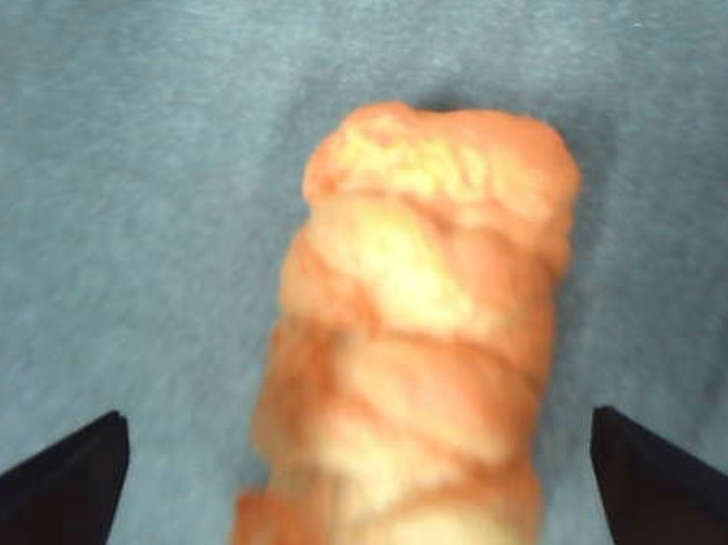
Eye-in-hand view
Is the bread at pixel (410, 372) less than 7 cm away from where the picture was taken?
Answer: no
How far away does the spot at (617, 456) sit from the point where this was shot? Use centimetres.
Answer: 11.3 cm
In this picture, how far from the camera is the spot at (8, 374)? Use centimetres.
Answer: 18.1 cm
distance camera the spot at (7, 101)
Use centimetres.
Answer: 19.3 cm
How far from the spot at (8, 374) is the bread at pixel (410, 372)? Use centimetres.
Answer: 10.7 cm
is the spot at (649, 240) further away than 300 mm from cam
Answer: no
